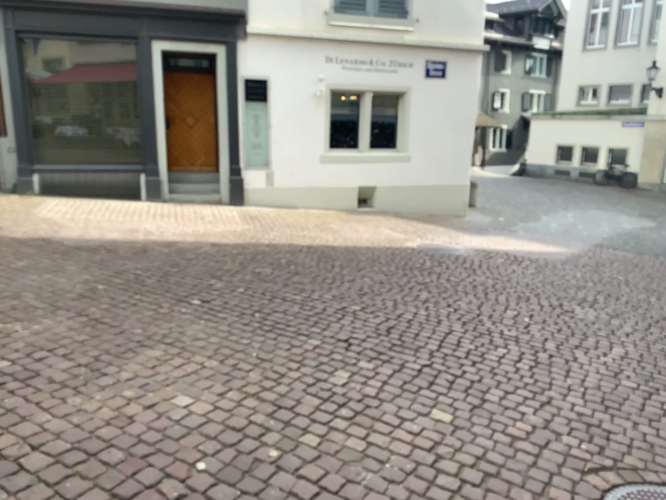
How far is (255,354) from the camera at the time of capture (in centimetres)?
344

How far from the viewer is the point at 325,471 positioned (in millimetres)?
2289

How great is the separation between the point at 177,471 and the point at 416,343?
2.20 m

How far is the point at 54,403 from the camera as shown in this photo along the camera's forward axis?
2.56 m

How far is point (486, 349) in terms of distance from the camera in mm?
4039

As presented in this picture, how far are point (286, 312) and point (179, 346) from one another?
43.1 inches

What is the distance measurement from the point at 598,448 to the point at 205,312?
2.75 metres

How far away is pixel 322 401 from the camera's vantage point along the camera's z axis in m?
2.91

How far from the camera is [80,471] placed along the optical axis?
2104mm

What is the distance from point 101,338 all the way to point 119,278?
5.22 ft

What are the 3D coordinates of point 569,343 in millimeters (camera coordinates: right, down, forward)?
(1923, 741, 4328)

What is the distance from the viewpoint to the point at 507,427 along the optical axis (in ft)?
9.44

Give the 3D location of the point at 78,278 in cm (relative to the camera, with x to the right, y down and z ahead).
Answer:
(-222, 25, 484)

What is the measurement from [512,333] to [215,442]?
288cm

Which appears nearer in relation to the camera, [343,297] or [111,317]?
[111,317]

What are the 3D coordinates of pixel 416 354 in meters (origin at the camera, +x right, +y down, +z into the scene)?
(0.61, 0.72, 3.77)

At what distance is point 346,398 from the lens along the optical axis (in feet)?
9.76

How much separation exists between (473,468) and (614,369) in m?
1.94

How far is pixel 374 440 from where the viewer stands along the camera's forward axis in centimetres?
259
